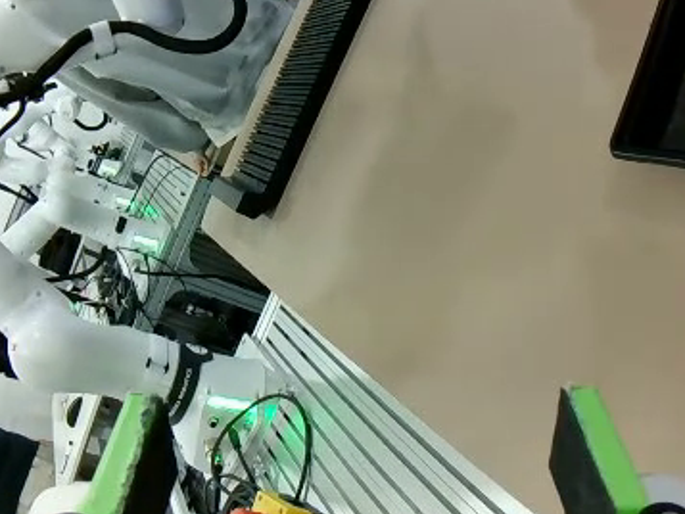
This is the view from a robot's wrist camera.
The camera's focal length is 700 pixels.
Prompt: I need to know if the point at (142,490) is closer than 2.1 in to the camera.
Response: no

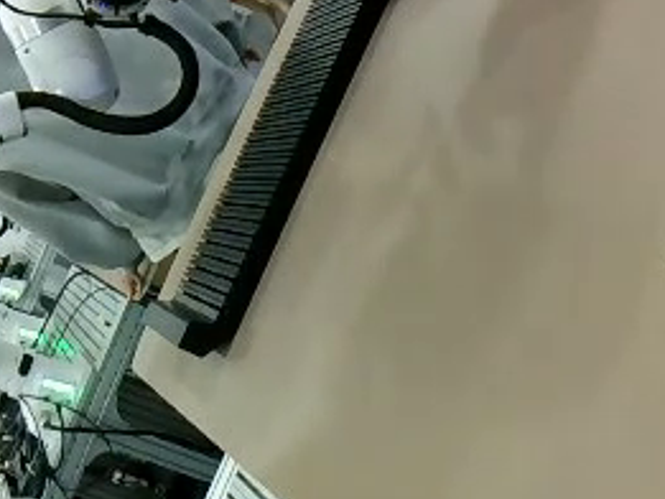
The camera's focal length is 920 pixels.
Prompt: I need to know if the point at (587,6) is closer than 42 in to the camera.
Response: yes

